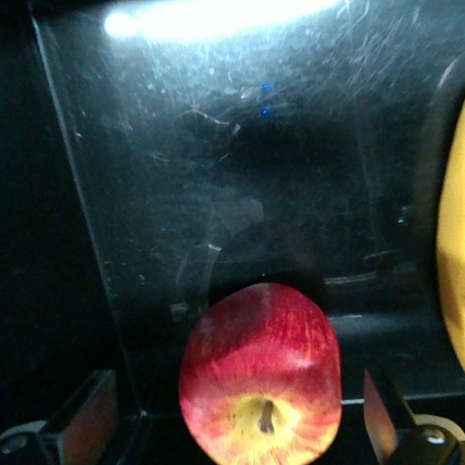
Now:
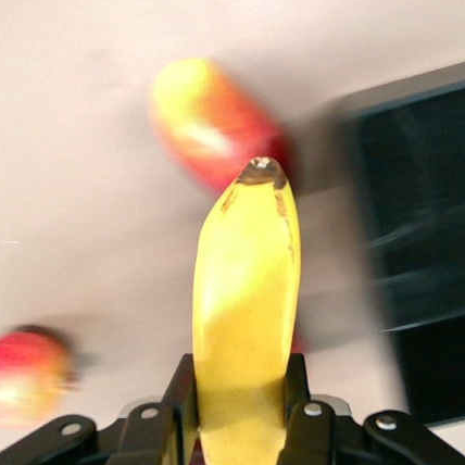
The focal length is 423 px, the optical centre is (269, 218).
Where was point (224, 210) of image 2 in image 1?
moved
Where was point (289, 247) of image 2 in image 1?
moved
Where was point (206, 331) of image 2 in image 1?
moved
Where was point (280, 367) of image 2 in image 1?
moved
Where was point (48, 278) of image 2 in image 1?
out of view
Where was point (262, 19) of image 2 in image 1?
out of view
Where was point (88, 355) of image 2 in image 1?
out of view
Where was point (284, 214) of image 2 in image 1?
moved
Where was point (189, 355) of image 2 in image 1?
on the gripper
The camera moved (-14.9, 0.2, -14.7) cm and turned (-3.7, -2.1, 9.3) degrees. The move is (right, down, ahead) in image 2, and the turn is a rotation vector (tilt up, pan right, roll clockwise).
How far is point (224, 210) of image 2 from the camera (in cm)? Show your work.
Same point in image 1: it moved, so can't triangulate
Depth ≈ 13.7 cm
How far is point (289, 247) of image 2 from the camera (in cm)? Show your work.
Same point in image 1: it moved, so can't triangulate
Depth ≈ 13.6 cm
